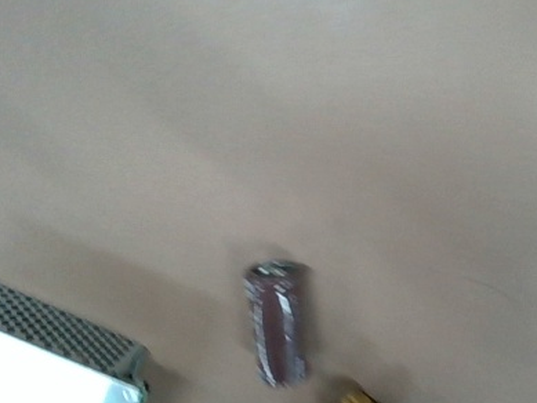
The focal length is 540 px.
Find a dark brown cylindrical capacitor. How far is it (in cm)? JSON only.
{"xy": [274, 282], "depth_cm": 26.8}
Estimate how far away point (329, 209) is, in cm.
27.7
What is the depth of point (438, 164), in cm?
26.5
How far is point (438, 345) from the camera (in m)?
0.299
